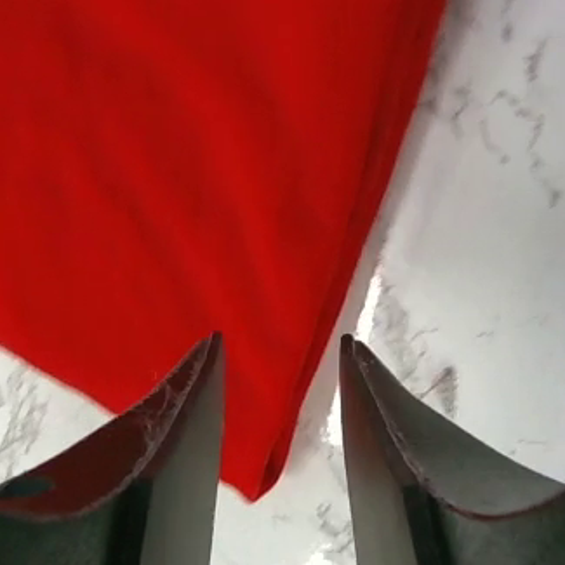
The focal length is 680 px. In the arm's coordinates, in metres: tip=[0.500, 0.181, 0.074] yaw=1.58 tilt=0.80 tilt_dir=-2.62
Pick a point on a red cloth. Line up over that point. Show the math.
Red cloth: pixel (86, 87)
Going straight down, the gripper lands at: (374, 298)
Offset right in the image ≈ -0.094 m
Offset up in the image ≈ 0.063 m
Image right, in the arm's axes = (cos(yaw), sin(yaw)) = (cos(1.58), sin(1.58)) = (-0.009, 1.000)
Image up, in the arm's axes = (-sin(yaw), cos(yaw)) = (-1.000, -0.009)
Move = offset right * image right + offset up * image up = -0.094 * (-0.009, 1.000) + 0.063 * (-1.000, -0.009) = (-0.062, -0.095) m
Target = tip + move = (0.500, 0.181) + (-0.062, -0.095) = (0.438, 0.086) m
Distance to move = sqrt((-0.062)^2 + (-0.095)^2) = 0.113 m
Lined up to begin with (within 0.02 m)? 0.113 >= 0.02, so no
